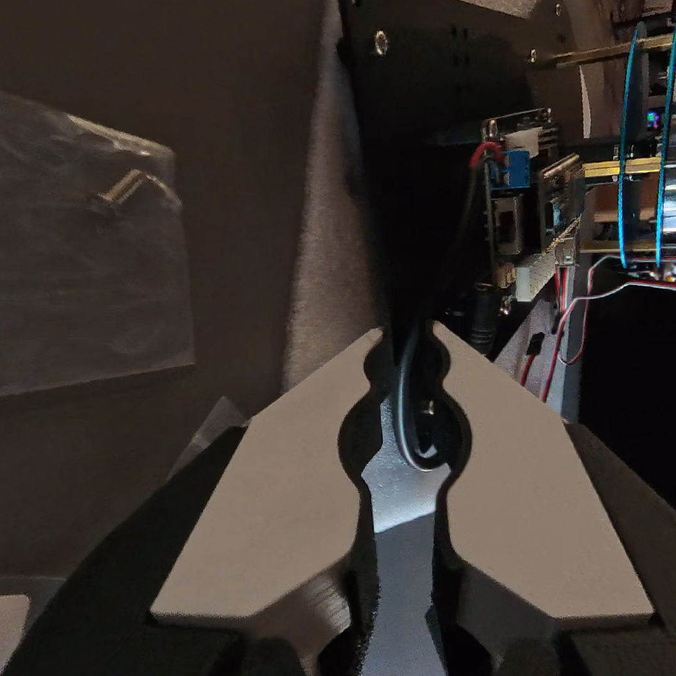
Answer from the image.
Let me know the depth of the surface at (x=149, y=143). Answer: 10 centimeters
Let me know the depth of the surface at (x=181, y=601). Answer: 7 centimeters
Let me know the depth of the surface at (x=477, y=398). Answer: 10 centimeters
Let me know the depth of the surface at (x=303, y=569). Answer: 7 centimeters
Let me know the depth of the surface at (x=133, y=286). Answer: 9 centimeters
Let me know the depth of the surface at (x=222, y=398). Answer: 11 centimeters
